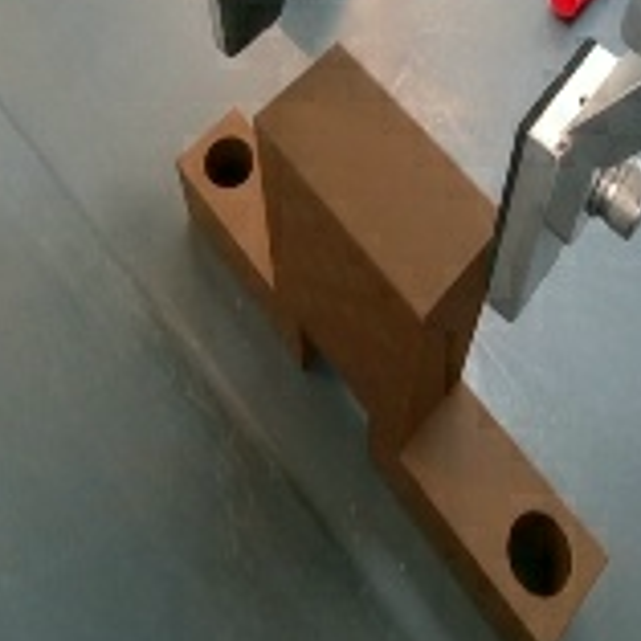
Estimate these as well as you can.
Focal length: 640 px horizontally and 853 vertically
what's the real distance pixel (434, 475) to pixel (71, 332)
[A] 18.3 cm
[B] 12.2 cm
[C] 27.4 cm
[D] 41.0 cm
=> B
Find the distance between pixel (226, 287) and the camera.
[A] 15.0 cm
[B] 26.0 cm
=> B
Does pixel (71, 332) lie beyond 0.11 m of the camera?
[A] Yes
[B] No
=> A
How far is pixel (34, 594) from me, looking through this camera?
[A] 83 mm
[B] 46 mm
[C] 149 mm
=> C
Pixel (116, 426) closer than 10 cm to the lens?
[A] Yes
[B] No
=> B
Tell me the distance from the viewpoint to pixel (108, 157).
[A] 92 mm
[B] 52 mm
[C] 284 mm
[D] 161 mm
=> C
